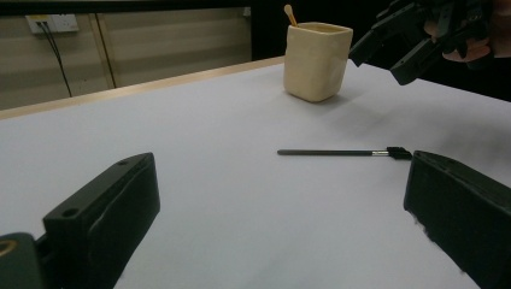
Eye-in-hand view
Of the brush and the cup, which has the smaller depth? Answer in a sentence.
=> It looks like the brush is nearer.
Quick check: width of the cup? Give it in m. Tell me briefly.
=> Something like 0.099 m.
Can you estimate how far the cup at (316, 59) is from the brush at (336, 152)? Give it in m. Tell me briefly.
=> approx 0.158 m
